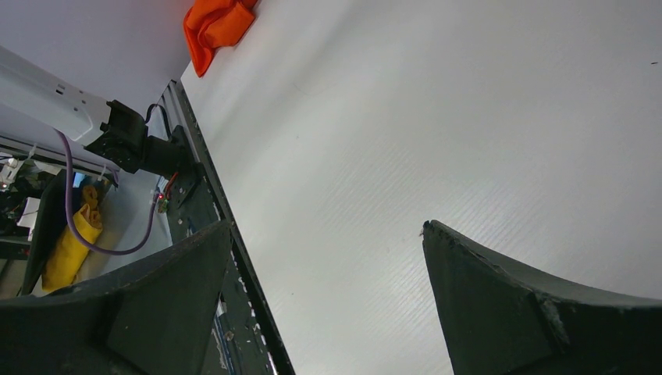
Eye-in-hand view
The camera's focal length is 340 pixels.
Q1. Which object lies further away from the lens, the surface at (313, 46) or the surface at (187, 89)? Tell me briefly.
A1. The surface at (187, 89), by depth.

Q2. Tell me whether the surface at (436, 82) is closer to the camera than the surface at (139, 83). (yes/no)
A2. Yes.

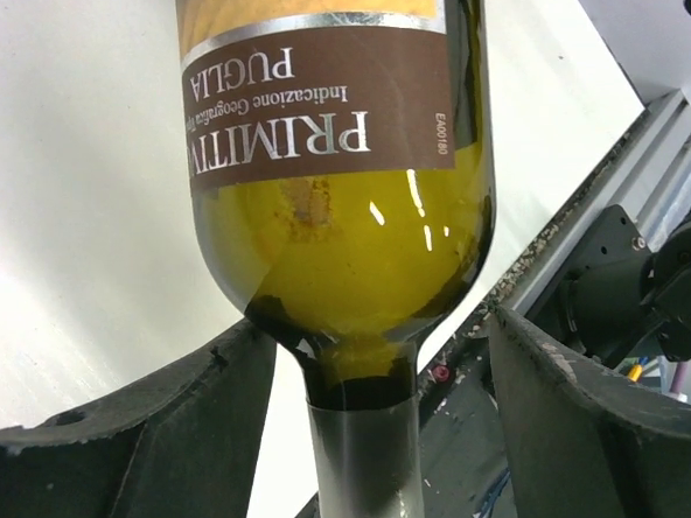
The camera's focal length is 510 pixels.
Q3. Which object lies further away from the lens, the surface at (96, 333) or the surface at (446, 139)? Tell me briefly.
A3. The surface at (96, 333), by depth.

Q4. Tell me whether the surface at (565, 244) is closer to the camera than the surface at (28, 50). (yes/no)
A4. No.

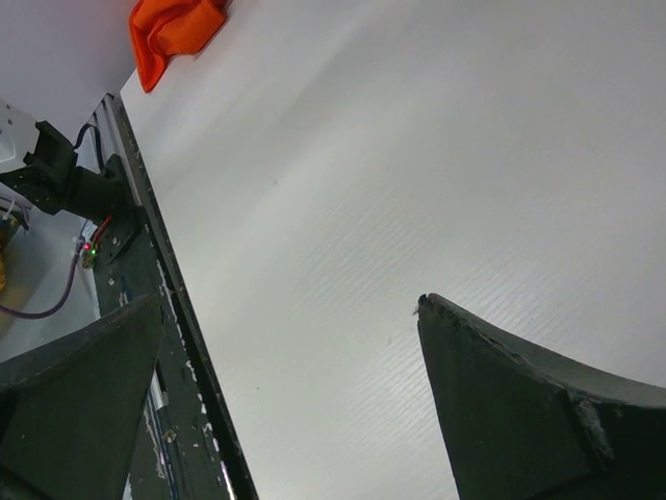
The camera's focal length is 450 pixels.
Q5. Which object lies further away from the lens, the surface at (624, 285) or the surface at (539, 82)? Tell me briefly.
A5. The surface at (539, 82), by depth.

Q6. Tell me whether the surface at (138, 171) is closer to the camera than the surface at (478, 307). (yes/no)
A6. No.

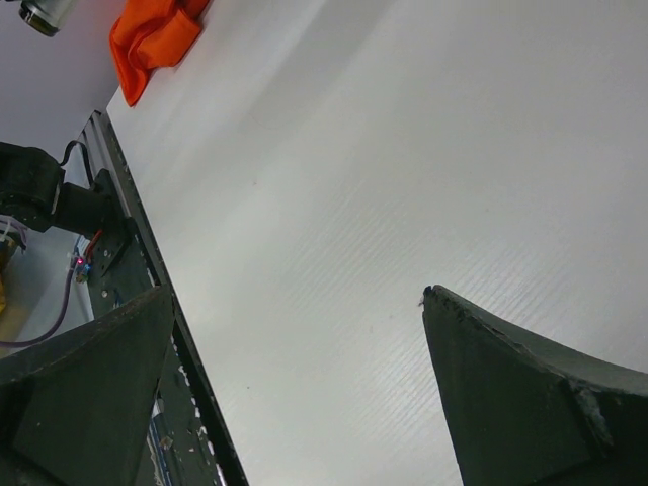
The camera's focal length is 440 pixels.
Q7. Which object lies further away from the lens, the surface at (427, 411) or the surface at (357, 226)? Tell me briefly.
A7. The surface at (357, 226), by depth.

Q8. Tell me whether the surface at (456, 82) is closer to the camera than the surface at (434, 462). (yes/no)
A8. No.

